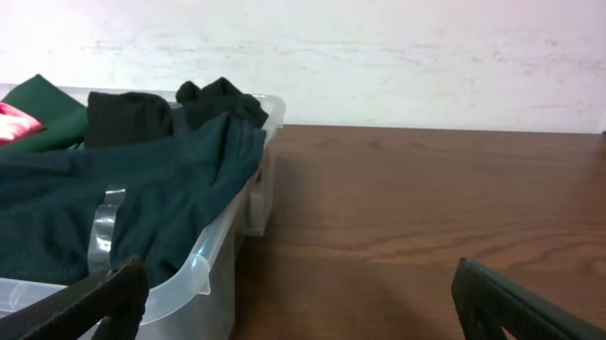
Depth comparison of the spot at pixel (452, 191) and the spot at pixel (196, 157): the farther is the spot at pixel (452, 191).
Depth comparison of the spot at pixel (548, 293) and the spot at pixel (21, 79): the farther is the spot at pixel (21, 79).
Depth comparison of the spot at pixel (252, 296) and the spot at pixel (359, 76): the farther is the spot at pixel (359, 76).
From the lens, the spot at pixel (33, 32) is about 55.8 centimeters away.
